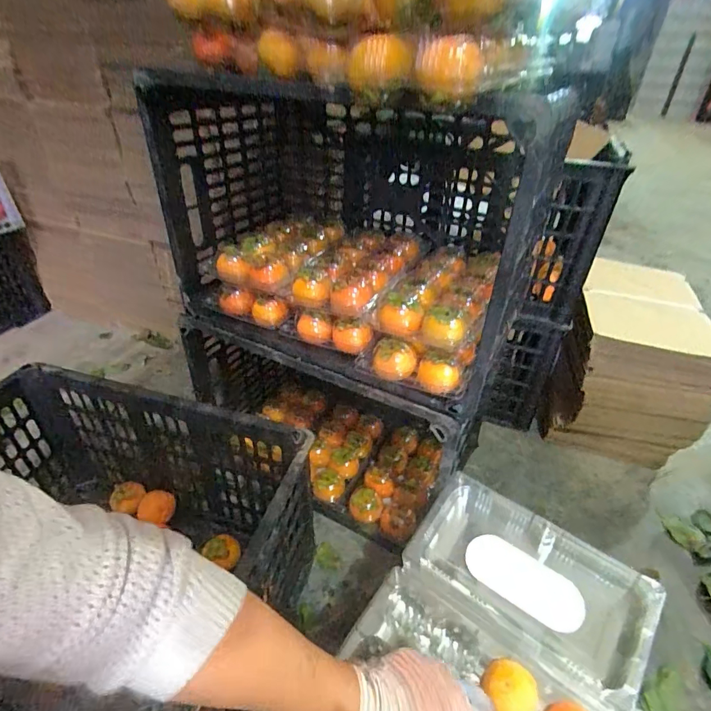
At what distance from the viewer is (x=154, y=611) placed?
0.276 meters

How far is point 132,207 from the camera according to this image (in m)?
1.051

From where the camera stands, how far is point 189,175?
62.3 centimetres

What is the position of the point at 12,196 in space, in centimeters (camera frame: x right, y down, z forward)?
(-99.3, -46.1, 122.3)

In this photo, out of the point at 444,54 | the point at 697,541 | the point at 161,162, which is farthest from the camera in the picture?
the point at 697,541

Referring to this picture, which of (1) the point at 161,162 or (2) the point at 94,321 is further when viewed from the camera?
(2) the point at 94,321

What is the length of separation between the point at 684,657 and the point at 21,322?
177.9cm

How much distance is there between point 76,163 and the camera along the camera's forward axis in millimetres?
1056

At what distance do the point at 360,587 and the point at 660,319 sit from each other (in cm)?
81.4

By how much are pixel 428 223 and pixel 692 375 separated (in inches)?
21.60

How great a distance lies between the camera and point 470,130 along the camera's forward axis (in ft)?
1.986

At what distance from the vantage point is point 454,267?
635 mm

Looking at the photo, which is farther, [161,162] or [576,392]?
[576,392]

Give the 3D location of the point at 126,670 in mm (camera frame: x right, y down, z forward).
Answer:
(-148, 204, 274)

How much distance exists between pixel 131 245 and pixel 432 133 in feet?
2.869

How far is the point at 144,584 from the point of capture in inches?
10.58

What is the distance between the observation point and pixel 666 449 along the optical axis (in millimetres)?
889

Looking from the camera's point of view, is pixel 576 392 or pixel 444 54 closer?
pixel 444 54

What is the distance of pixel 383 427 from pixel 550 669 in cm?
51.2

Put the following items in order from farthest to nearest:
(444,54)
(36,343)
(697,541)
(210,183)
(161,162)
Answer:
(36,343) > (697,541) > (210,183) > (161,162) > (444,54)

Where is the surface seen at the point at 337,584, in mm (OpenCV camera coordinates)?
(-30, 380, 701)

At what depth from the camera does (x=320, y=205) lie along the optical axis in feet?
2.695

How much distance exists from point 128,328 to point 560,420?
123.6 cm
